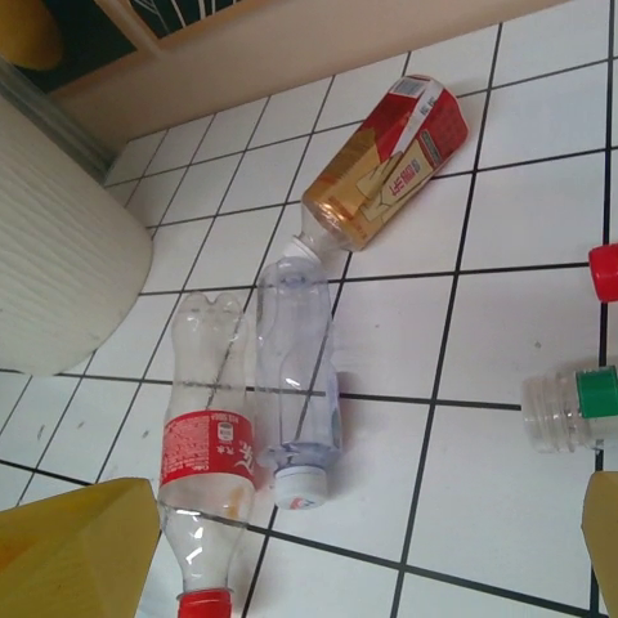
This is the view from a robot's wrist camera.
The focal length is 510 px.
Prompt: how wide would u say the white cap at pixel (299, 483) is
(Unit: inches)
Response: 1.2 in.

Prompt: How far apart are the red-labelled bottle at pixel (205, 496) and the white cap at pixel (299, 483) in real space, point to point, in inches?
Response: 2.7 in.

